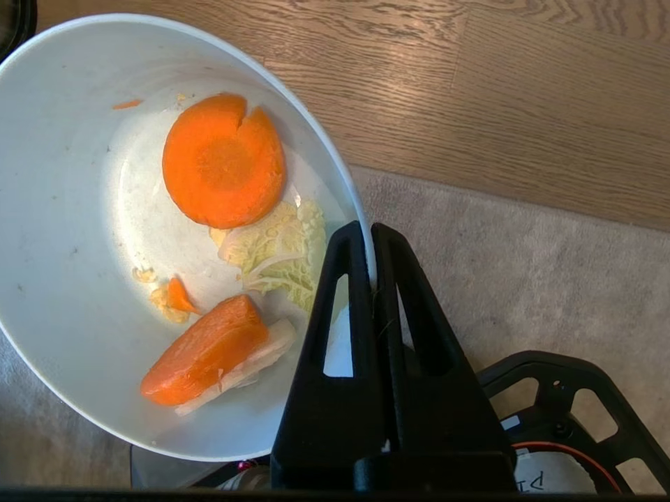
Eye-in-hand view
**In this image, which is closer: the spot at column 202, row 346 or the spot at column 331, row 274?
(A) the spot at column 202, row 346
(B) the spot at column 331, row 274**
B

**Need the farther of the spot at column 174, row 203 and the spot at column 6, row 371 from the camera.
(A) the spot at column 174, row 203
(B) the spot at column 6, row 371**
B

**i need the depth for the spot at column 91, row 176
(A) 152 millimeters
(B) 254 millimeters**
A

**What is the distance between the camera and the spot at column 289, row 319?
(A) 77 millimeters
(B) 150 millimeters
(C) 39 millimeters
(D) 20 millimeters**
B

